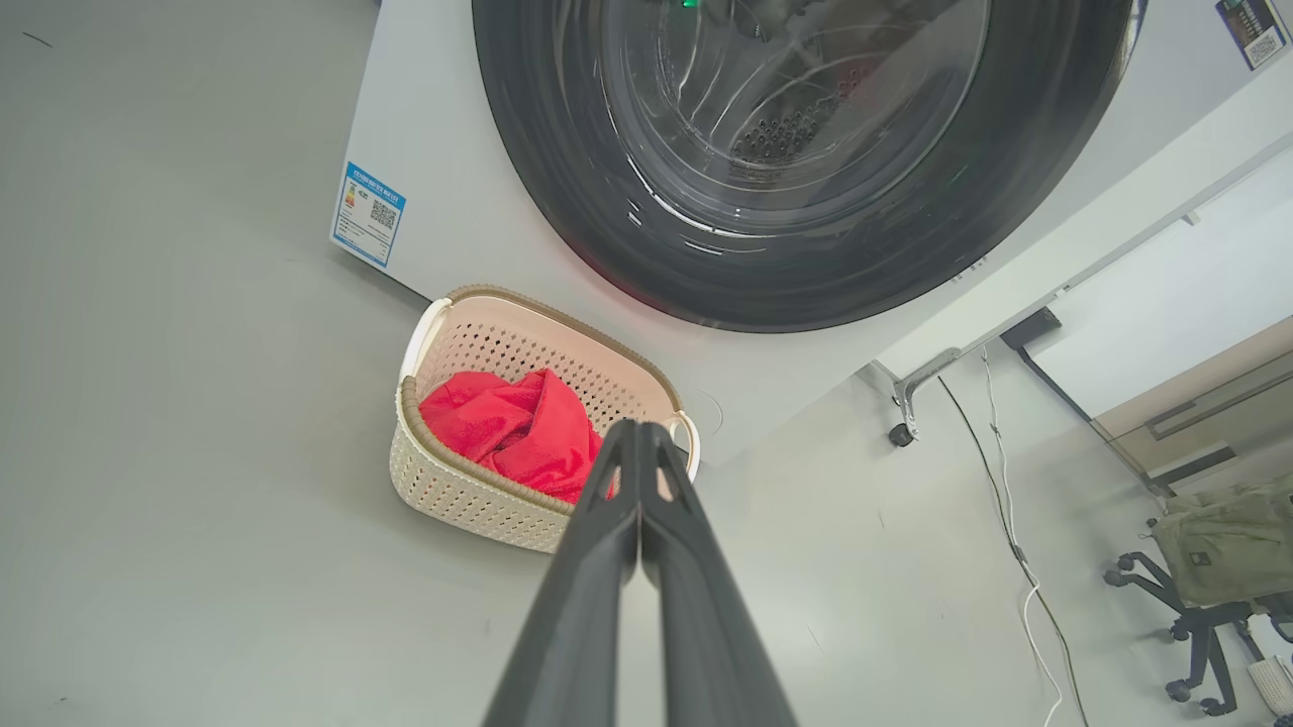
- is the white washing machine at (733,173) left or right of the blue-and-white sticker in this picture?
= right
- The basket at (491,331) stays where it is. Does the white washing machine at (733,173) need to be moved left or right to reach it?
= left
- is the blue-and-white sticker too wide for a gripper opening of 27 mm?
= Yes.
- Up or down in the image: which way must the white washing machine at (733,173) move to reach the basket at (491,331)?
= down
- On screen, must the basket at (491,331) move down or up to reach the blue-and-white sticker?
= up
